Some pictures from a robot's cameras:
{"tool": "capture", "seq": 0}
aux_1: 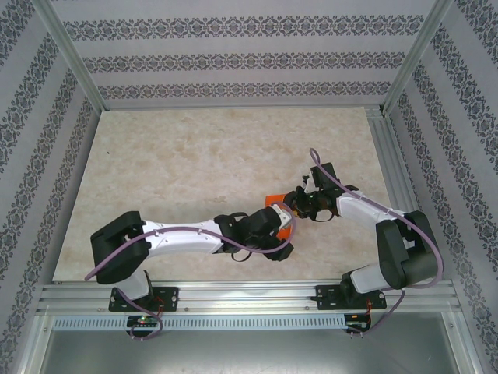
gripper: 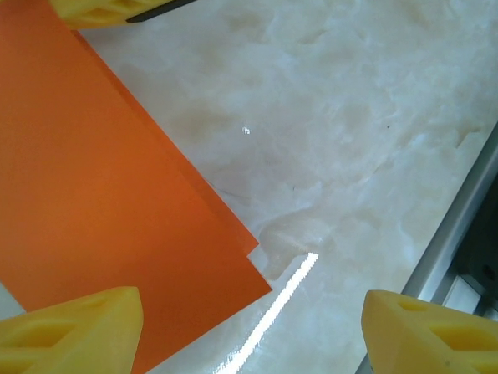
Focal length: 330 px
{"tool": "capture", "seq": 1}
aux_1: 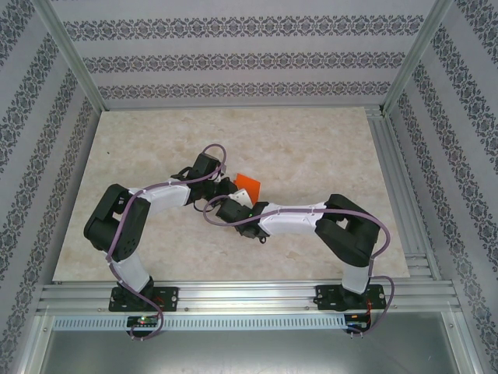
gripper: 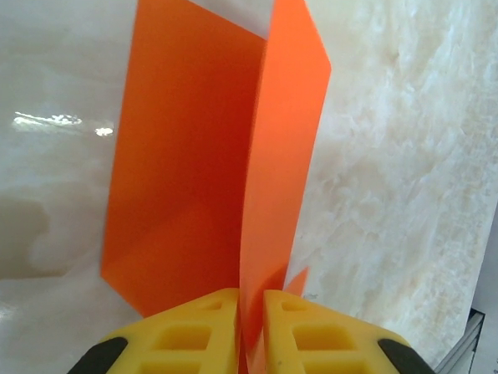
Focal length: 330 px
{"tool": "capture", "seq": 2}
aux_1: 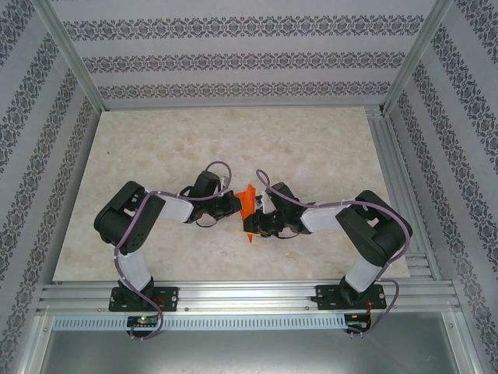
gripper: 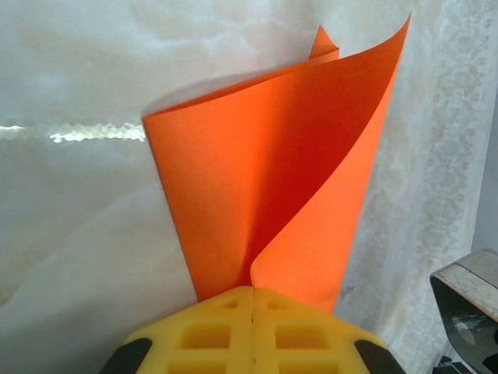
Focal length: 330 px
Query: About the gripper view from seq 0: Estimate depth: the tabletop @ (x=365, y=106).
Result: 8 in
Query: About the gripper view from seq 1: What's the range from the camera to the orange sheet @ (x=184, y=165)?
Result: 5 in
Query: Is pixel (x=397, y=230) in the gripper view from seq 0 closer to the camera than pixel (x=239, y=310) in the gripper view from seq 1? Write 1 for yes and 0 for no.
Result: 0
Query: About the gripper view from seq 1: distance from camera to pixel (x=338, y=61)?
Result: 7 in
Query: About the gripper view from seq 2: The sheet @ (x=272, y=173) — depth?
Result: 4 in
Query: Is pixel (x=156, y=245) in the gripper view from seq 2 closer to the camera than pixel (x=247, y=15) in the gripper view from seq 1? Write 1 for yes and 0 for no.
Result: 1
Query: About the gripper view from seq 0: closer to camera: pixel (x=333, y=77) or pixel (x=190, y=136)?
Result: pixel (x=190, y=136)
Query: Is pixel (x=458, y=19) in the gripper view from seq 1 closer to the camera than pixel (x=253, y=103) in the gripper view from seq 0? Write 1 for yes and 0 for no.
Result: 0
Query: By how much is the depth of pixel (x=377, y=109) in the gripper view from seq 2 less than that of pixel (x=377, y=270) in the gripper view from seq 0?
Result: 4 in
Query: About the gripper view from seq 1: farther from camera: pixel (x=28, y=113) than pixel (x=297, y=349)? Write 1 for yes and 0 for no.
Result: 1
